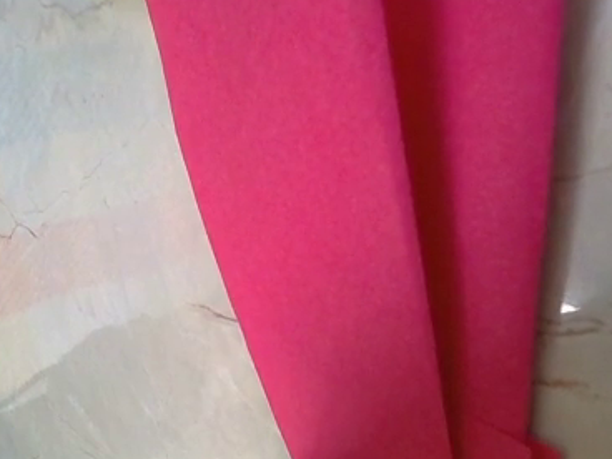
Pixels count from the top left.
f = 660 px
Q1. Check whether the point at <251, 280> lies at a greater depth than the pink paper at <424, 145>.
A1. Yes

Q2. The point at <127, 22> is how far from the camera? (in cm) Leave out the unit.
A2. 9.7

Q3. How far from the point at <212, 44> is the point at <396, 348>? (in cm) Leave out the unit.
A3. 4.0

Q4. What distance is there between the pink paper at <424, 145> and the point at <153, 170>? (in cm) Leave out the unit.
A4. 5.5

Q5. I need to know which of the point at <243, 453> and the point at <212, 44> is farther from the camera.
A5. point at <243, 453>

